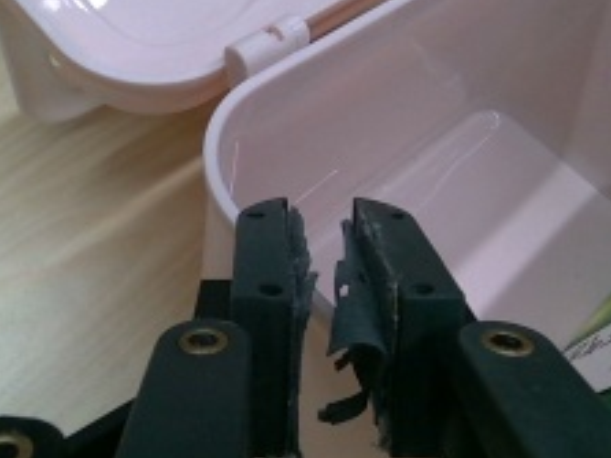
> Camera distance of the box at (456, 69)? Answer in centimetres.
23.7cm.
> what is distance of the point at (604, 335) to the camera
Answer in centimetres.
21.7cm.
> Quick one: depth of the point at (86, 78)? Answer in centimetres.
13.6cm.
> In this photo, does the point at (138, 26) lie less than 9cm from the point the shot was taken from?
No.
> Where along the depth axis is the point at (527, 37), counting from the camera? Answer in centimetres.
26.1cm.
